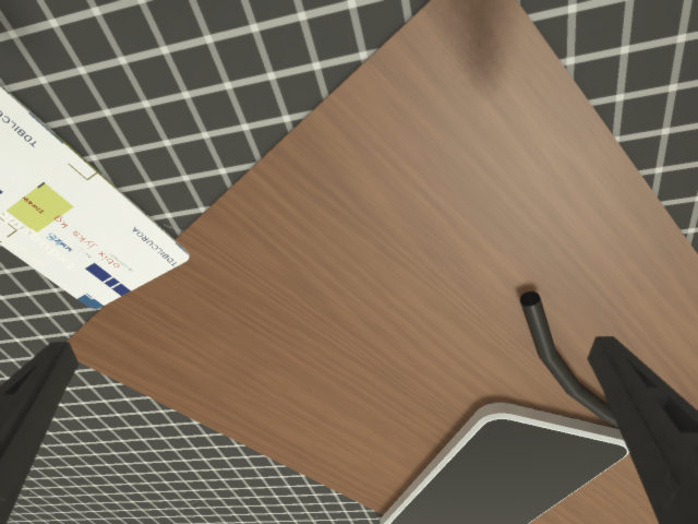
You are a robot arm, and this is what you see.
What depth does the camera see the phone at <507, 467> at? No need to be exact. 24 cm
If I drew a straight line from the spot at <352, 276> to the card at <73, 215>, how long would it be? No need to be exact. 9 cm
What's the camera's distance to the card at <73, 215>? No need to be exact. 17 cm
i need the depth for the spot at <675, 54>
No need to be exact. 12 cm
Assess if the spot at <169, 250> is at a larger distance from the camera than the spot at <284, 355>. no
